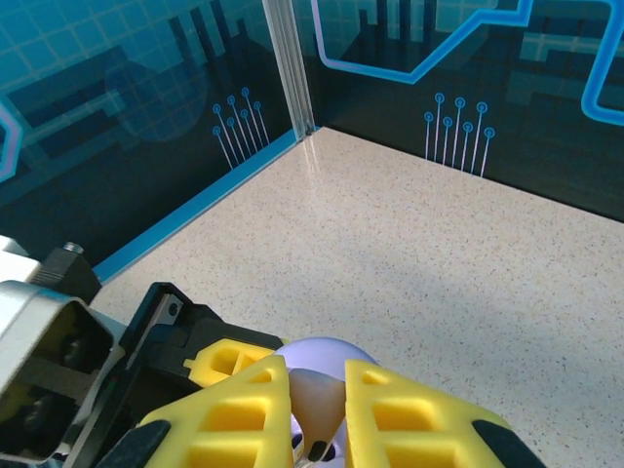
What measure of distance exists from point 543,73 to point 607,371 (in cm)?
38.0

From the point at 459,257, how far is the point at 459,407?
1.715ft

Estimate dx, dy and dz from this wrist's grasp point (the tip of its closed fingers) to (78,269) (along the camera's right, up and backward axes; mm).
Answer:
(-80, 24, -34)

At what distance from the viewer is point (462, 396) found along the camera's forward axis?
0.422m

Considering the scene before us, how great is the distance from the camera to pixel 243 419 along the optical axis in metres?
0.072

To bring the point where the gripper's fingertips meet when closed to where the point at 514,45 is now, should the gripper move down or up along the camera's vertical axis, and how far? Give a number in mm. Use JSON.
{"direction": "up", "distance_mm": 295}

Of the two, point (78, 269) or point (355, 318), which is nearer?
point (78, 269)

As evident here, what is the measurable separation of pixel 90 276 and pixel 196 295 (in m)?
0.476

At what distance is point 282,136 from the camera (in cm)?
89.9

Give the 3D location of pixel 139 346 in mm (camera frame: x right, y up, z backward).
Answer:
(-77, -48, -168)

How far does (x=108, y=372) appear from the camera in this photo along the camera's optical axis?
0.160 m

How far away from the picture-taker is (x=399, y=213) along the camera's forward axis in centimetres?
64.2

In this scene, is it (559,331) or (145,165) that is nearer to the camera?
(559,331)

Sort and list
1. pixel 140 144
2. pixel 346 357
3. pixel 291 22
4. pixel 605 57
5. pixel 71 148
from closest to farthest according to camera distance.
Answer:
pixel 346 357, pixel 605 57, pixel 71 148, pixel 140 144, pixel 291 22

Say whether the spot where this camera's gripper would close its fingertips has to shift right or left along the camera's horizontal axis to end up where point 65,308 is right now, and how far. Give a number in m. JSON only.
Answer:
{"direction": "left", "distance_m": 0.073}

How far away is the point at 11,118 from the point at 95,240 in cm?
23.2

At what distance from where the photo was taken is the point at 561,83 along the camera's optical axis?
0.500m

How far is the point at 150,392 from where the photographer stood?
158 millimetres

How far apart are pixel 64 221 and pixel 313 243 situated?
1.365 feet

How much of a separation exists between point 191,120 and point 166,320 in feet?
2.040

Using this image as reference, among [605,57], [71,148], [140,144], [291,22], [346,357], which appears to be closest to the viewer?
[346,357]

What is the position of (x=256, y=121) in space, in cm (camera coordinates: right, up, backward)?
(-12.3, 25.4, -83.2)

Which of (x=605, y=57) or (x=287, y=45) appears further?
(x=287, y=45)

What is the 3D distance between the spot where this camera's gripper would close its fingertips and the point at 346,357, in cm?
3.5

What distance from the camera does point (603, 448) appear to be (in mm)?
367

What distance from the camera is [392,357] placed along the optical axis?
46.8 cm

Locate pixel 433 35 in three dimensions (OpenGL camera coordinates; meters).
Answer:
(0.184, 0.310, -0.580)
